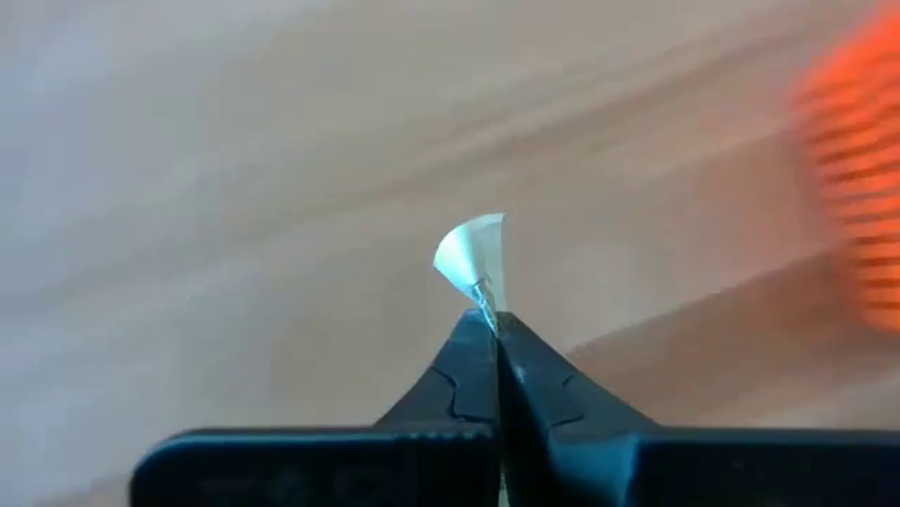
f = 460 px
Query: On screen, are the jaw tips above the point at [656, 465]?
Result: Yes
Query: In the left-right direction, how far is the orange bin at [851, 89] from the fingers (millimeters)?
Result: Right 113 millimeters
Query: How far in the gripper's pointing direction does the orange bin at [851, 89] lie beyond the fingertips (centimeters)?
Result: ~5.3 centimeters
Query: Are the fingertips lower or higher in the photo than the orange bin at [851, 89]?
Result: Lower
